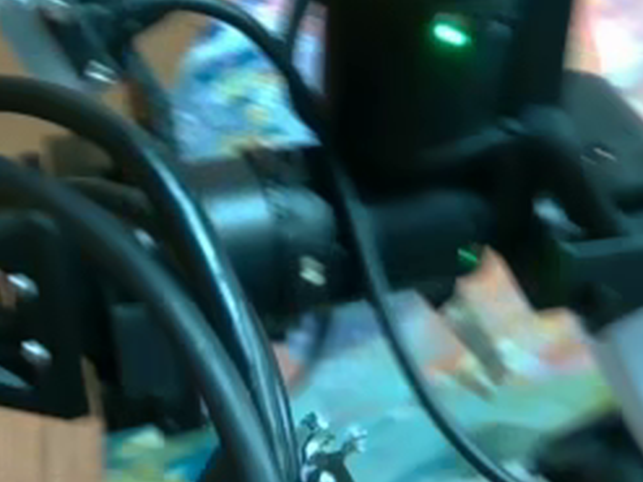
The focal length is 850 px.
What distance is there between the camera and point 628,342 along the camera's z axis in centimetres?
33.1

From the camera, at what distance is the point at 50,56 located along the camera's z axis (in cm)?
20.8

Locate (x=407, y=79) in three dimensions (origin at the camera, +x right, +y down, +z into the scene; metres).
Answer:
(0.023, -0.044, 0.227)

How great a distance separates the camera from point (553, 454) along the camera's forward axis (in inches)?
18.26

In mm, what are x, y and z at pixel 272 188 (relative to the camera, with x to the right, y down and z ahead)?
(-15, -16, 253)

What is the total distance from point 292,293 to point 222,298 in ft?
0.508

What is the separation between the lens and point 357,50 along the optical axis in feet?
0.748

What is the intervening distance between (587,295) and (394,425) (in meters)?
1.070

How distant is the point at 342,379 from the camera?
1.228 m

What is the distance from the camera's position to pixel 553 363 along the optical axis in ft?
4.306

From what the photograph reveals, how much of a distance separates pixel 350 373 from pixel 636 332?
91.6 cm

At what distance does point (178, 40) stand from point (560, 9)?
648 millimetres

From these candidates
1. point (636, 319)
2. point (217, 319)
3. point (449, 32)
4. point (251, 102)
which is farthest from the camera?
point (251, 102)

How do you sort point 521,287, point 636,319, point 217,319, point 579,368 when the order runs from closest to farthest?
point 217,319 < point 521,287 < point 636,319 < point 579,368

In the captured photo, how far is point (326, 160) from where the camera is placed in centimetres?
25.6

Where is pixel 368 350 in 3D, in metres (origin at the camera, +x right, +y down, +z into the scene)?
(0.063, 0.151, 1.195)

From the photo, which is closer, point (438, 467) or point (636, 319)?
point (636, 319)

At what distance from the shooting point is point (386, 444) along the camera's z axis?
133.0cm

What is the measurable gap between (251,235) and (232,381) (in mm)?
156

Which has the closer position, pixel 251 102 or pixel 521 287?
pixel 521 287

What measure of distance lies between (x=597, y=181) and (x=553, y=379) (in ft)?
3.692

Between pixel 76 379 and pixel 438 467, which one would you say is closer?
pixel 76 379

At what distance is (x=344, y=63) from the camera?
0.233m
